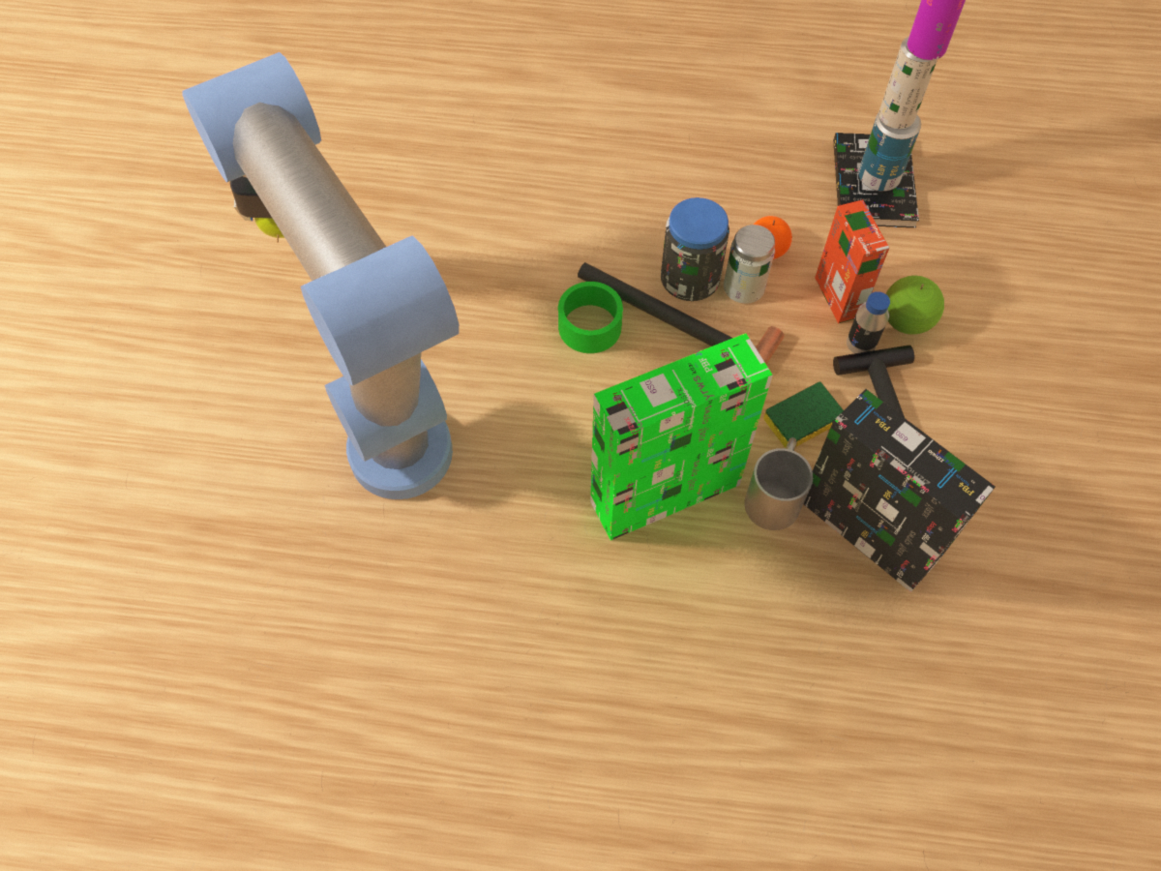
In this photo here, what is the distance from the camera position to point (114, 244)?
5.523 feet

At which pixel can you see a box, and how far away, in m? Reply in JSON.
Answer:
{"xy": [850, 260], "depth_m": 1.521}

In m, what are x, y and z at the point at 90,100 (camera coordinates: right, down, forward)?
(-0.803, -0.550, 1.823)

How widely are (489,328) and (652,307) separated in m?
0.24

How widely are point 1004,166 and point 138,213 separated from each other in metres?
1.36

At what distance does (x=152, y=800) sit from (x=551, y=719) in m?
0.47

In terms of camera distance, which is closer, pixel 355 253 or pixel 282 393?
pixel 355 253

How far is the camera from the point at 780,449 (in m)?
1.42

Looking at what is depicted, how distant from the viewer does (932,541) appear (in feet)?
4.28

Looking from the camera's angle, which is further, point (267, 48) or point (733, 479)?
point (267, 48)

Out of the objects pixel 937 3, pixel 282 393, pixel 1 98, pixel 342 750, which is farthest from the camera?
pixel 1 98

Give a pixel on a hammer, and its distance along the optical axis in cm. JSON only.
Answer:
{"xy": [675, 315], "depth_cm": 159.7}

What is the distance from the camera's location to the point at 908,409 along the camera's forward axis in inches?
61.15

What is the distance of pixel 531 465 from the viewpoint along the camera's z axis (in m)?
1.51

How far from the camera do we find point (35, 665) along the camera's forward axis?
137.5cm

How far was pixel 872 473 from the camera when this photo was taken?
1.30m

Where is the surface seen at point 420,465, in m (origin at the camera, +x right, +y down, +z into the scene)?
(-0.212, 0.040, 1.469)

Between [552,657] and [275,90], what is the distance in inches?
29.00

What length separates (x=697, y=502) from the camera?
148.0 centimetres
